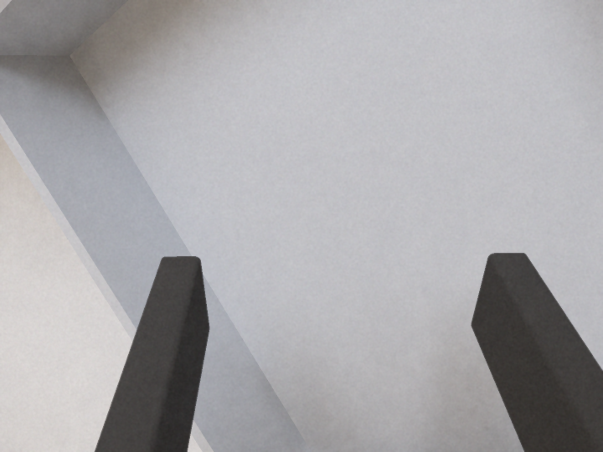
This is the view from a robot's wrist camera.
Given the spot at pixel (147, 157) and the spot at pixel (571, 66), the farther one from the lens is the spot at pixel (147, 157).
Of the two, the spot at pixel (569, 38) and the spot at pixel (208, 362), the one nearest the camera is the spot at pixel (569, 38).
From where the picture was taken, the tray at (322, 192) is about 14.4 cm away.
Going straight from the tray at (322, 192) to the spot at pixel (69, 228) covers 6.8 cm.
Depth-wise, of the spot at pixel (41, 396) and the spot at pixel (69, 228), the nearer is the spot at pixel (69, 228).
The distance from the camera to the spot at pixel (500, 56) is 11.8 cm.
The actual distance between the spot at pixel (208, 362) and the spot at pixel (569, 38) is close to 12.6 cm.
